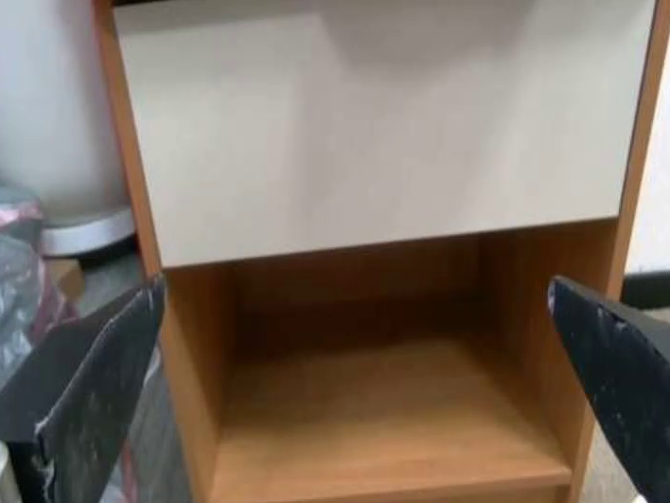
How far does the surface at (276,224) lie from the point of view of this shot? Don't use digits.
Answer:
Thirty-five centimetres
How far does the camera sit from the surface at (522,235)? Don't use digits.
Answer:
Fifty-seven centimetres
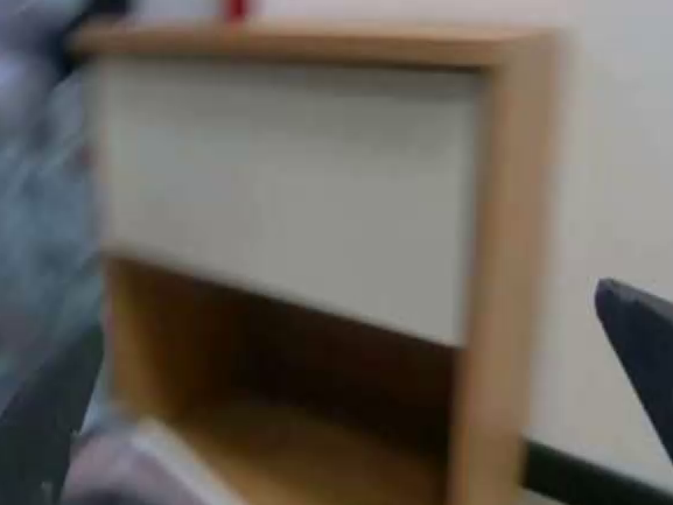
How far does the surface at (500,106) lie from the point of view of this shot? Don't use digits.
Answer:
Thirty-eight centimetres
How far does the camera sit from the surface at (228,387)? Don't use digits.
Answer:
Eighty centimetres
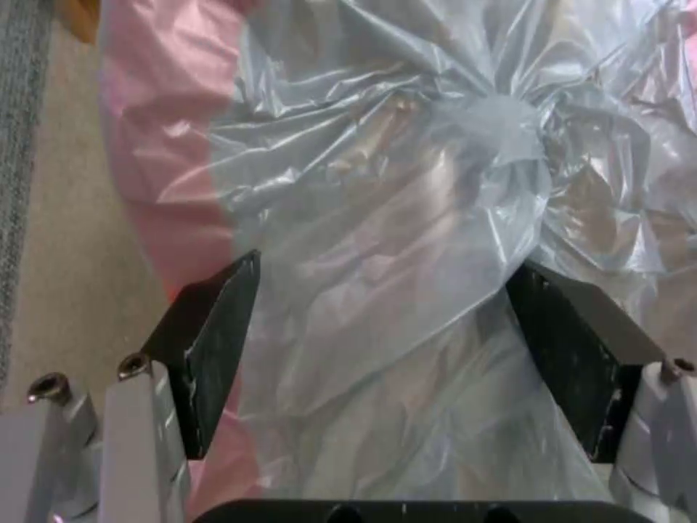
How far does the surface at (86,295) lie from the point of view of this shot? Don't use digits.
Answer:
Thirty-three centimetres
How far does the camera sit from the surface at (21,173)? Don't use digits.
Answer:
Thirty-four centimetres
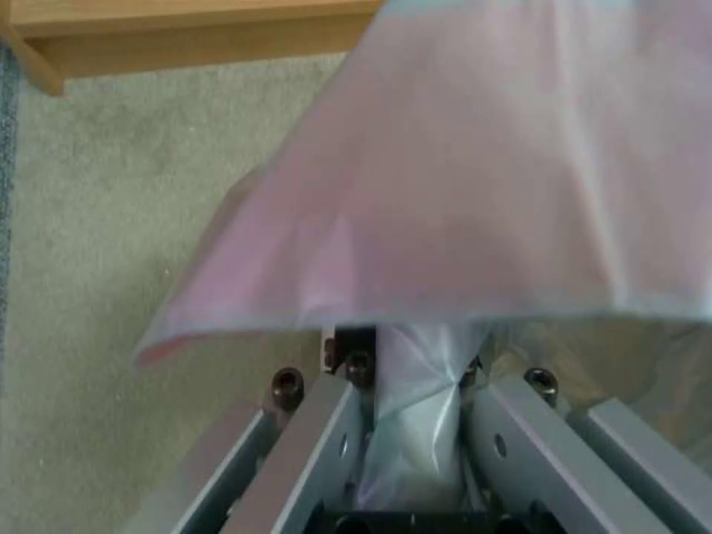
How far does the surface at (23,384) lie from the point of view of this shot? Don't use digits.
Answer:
Thirty-two centimetres
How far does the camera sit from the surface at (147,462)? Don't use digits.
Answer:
Thirty-two centimetres
